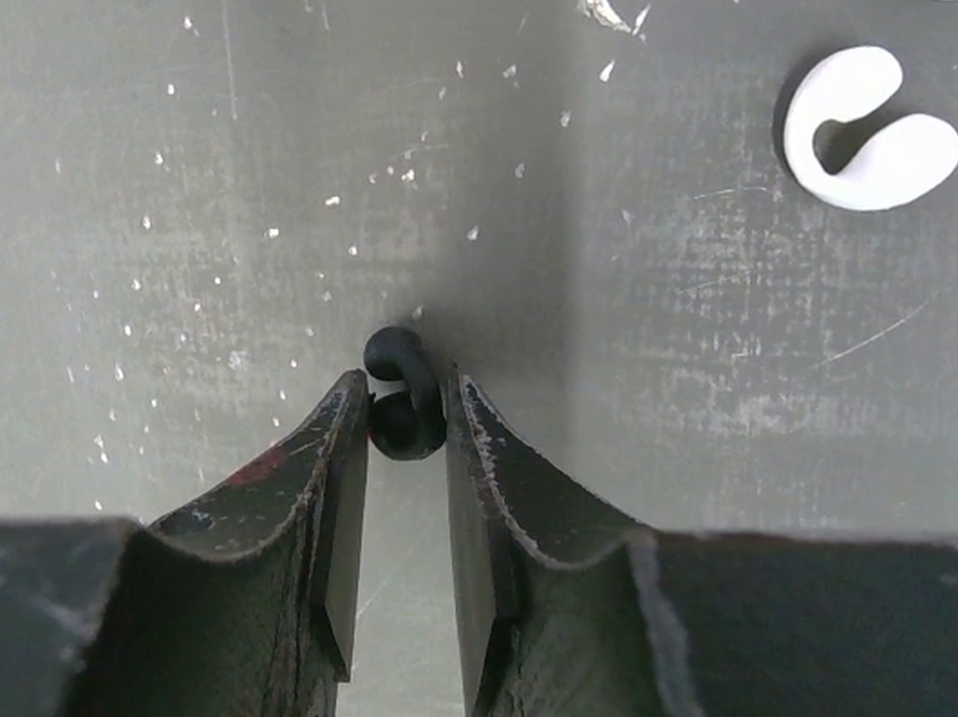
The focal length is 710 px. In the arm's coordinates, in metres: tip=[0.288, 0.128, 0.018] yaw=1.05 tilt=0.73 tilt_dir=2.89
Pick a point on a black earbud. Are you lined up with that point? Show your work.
Black earbud: at (403, 400)
Where the gripper would land if lowered straight down: (408, 385)
Error right in the image: about -0.001 m
Error up in the image: about -0.004 m
Image right, in the arm's axes = (cos(yaw), sin(yaw)) = (cos(1.05), sin(1.05)) = (0.498, 0.867)
Image up, in the arm's axes = (-sin(yaw), cos(yaw)) = (-0.867, 0.498)
Move = error right * image right + error up * image up = -0.001 * (0.498, 0.867) + (-0.004) * (-0.867, 0.498) = (0.003, -0.003) m
Goal = tip + move = (0.288, 0.128) + (0.003, -0.003) = (0.291, 0.125) m
Length of the move = sqrt(0.003^2 + (-0.003)^2) = 0.004 m
Lined up (within 0.02 m)? 0.004 < 0.02, so yes
